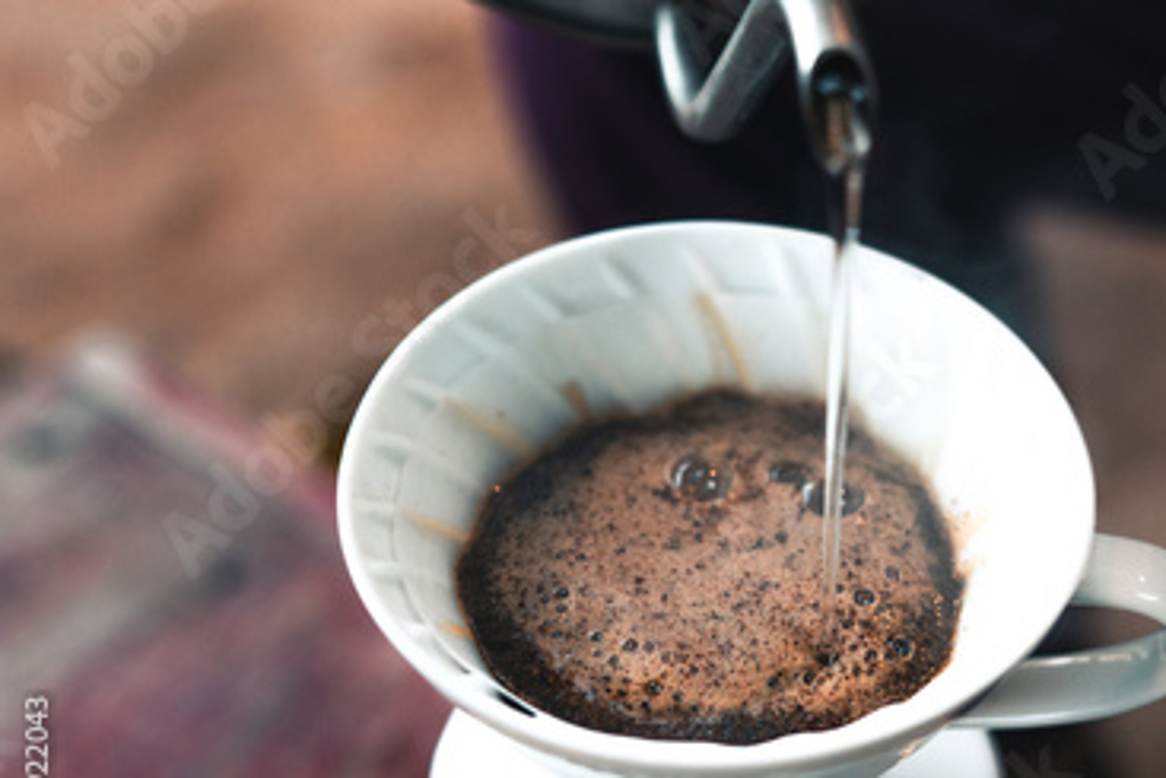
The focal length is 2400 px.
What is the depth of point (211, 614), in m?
0.546
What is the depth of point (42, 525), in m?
0.561
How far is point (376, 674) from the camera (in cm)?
53.9
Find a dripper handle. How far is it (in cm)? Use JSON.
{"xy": [1113, 662], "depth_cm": 36.8}
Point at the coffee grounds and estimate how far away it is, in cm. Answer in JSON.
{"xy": [706, 576], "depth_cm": 38.0}
